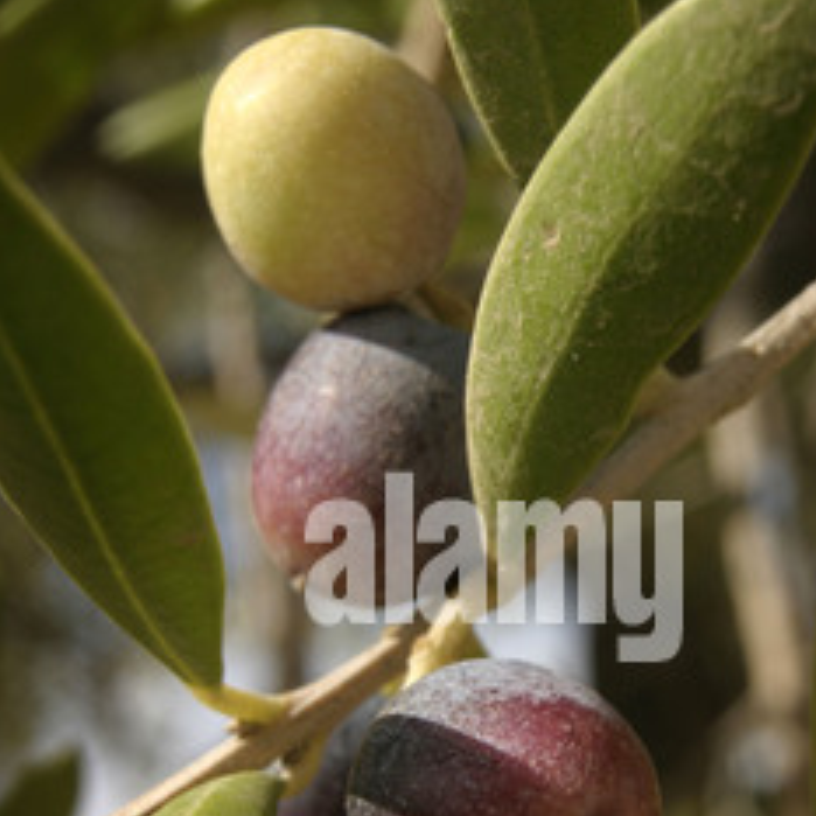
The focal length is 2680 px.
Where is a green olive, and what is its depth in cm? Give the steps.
Position in the image: (330, 169)
Opposite edges: (260, 40), (397, 295)
Span in the image = √((397 − 260)² + (295 − 40)²) = 289 px
Actual span ≈ 1.8 cm
Distance from the camera = focal length × actual span / span in the image = 2680 × 1.8 / 289 = 16.7 cm
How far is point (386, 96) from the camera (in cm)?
16.4
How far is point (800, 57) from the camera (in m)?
0.131
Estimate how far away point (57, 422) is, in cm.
14.5
